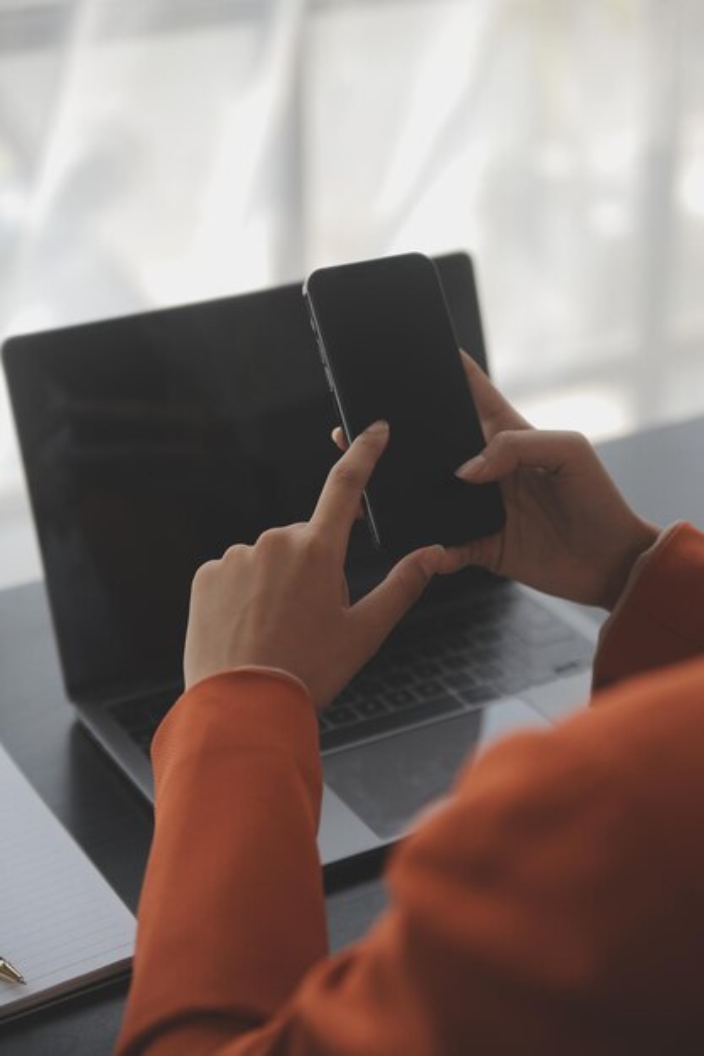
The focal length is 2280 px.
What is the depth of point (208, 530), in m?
1.28
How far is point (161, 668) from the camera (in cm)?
128.0
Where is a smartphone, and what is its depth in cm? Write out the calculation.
Location: (409, 395)
Edge pixels: (362, 264), (449, 544)
Apparent size = sqrt((449 - 362)**2 + (544 - 264)**2) = 293 px
Real size ~ 14.5 cm
Distance from the camera = focal length * real size / apparent size = 2280 * 14.5 / 293 = 112.8 cm
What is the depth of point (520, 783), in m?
0.80
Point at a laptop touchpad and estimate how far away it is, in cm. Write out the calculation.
Location: (417, 763)
Edge pixels: (345, 800), (529, 707)
Apparent size = sqrt((529 - 345)**2 + (800 - 707)**2) = 206 px
Real size ~ 10.7 cm
Distance from the camera = focal length * real size / apparent size = 2280 * 10.7 / 206 = 118.4 cm
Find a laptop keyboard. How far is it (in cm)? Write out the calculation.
Location: (429, 670)
Edge pixels: (135, 741), (588, 640)
Apparent size = sqrt((588 - 135)**2 + (741 - 640)**2) = 464 px
Real size ~ 25.8 cm
Distance from the camera = focal length * real size / apparent size = 2280 * 25.8 / 464 = 126.8 cm
